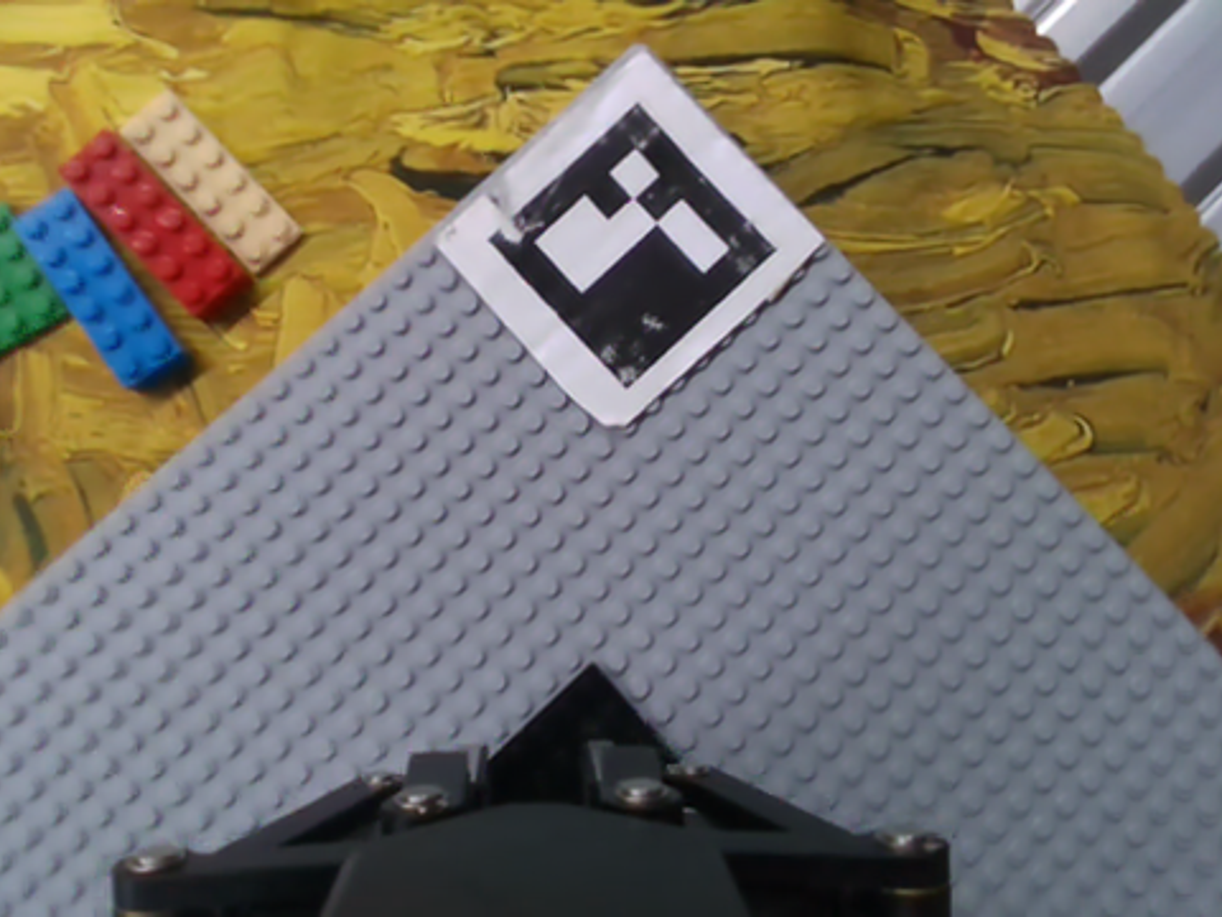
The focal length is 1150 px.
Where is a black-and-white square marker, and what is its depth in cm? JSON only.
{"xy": [627, 240], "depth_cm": 28.4}
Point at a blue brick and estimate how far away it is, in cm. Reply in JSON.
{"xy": [133, 342], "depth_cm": 27.3}
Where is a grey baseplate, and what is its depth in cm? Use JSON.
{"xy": [859, 607], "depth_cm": 27.8}
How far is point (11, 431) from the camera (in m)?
0.280
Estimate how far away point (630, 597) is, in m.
0.277
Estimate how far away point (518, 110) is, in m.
0.287
